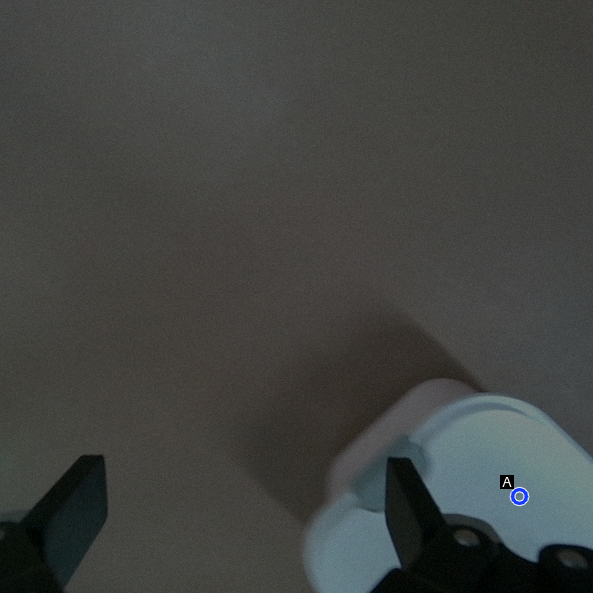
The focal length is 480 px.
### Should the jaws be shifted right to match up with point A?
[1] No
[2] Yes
2

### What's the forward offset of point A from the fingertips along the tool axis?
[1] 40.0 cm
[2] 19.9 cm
2

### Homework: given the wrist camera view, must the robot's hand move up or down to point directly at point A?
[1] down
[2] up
1

